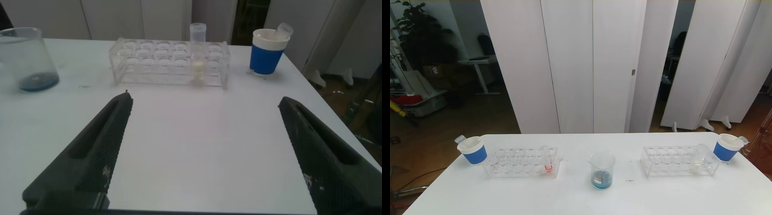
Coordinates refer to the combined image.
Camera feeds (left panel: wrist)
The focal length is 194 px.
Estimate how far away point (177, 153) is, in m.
0.28
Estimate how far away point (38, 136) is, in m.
0.30
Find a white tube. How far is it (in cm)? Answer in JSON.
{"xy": [197, 56], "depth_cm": 38.7}
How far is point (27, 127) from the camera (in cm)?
31.3
